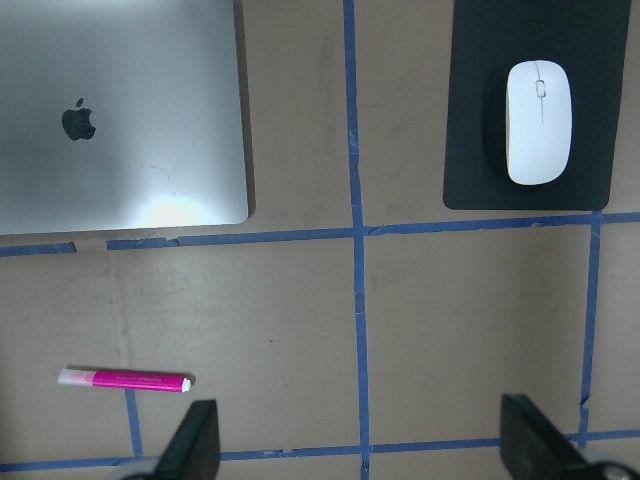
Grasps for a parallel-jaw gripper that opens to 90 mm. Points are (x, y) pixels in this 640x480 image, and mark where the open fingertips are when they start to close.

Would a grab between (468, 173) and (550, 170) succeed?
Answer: No

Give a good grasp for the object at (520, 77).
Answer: [[486, 131], [574, 132]]

